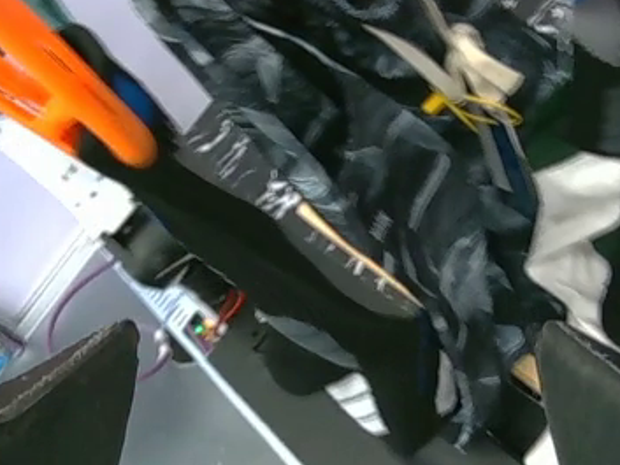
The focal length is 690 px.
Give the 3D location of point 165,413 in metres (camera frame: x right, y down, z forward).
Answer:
(-0.148, 0.188, 0.716)

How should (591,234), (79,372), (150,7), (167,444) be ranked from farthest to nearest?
(167,444) > (591,234) > (150,7) > (79,372)

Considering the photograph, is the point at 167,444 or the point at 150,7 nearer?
the point at 150,7

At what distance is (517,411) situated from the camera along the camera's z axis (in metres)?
0.493

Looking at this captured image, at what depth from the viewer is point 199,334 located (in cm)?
74.0

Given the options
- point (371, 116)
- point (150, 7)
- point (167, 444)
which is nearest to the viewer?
point (150, 7)

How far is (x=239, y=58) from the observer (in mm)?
321

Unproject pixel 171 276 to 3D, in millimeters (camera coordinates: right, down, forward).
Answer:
(-130, 42, 657)

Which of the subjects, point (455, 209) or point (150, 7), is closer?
point (150, 7)

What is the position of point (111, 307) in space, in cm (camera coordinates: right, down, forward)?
(-24.3, 9.3, 85.8)

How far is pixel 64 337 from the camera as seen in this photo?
0.886m

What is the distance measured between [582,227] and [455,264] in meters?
0.118

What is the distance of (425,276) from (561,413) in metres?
0.277

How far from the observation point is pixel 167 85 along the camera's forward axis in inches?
38.24

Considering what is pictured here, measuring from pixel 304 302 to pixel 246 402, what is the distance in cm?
38.7

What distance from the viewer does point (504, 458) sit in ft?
1.618

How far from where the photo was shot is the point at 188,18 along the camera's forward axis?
30.3 cm

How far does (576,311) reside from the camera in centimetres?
46.3

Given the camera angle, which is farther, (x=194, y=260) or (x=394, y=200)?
(x=194, y=260)

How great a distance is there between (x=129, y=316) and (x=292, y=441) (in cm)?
30.9

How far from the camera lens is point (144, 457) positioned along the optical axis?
0.704 meters

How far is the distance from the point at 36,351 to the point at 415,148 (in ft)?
2.273

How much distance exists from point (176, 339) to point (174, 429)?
0.102 m
